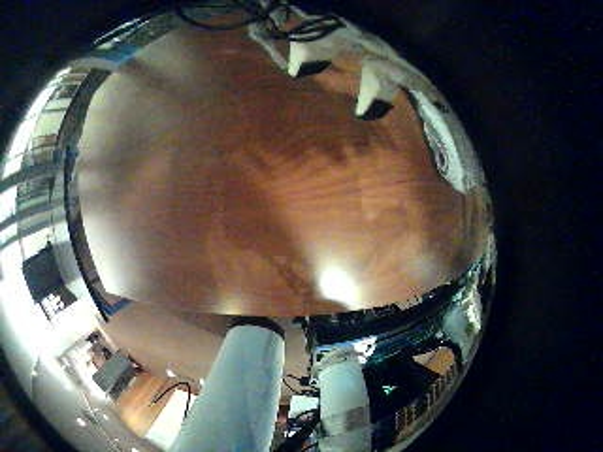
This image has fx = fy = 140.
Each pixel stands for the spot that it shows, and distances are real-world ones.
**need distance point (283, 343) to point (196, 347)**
about 115.5 cm

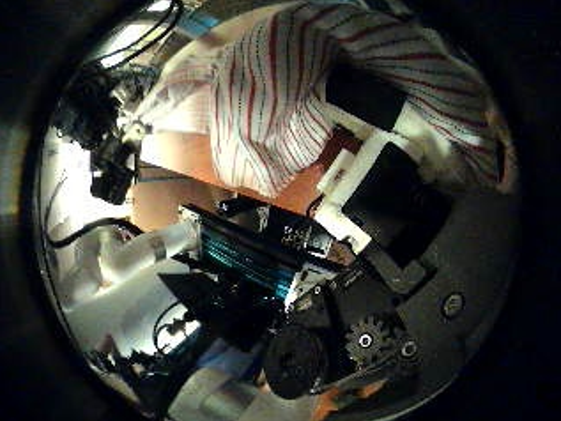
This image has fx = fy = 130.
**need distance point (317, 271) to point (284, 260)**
about 8.2 cm

